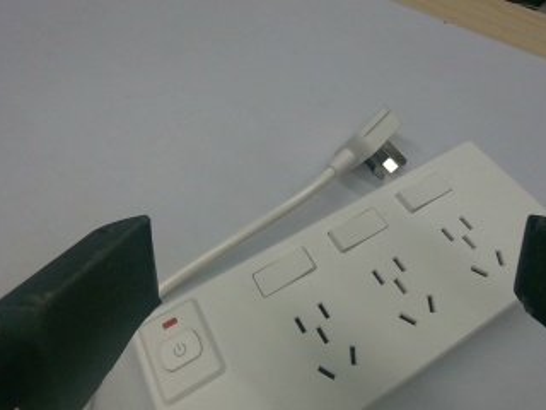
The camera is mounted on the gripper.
What's the depth of the spot at pixel (x=145, y=207) in this frame?
A: 12.5 centimeters B: 24.2 centimeters
Answer: B
how far between the plug seen at (x=374, y=146) and the power strip seen at (x=383, y=299)
A: 8.7 centimeters B: 13.1 centimeters C: 19.6 centimeters
Answer: A
Need the closer of the spot at pixel (x=318, y=82) and the power strip seen at (x=383, y=299) to the camera.
A: the power strip seen at (x=383, y=299) B: the spot at pixel (x=318, y=82)
Answer: A
At what distance from the camera does the plug seen at (x=374, y=146) appear?
A: 9.8 centimeters B: 20.9 centimeters
Answer: B
Distance of the spot at pixel (x=260, y=291) from the lens?
A: 17.9 centimeters B: 6.4 centimeters C: 9.0 centimeters D: 12.7 centimeters
Answer: A
